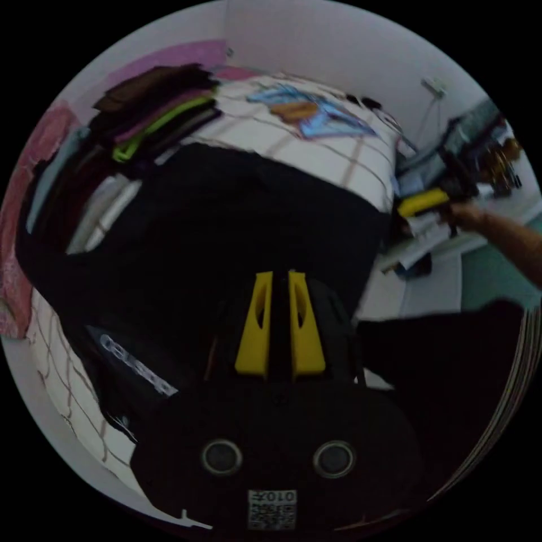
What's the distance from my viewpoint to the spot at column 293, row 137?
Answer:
39.5 cm
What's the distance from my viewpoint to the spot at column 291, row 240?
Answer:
28.0 cm
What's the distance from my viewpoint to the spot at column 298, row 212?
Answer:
30.3 cm
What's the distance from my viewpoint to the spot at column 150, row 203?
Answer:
25.0 cm
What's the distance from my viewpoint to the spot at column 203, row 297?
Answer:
23.9 cm
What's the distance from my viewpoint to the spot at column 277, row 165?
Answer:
34.0 cm
